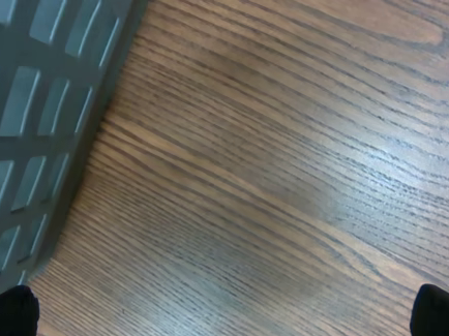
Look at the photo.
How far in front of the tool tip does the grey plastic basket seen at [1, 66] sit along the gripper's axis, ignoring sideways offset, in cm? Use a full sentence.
Looking down the gripper's axis, the fingertips are behind the grey plastic basket seen at [1, 66] by 4.4 cm.
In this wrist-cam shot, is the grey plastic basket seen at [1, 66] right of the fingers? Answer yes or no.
No.
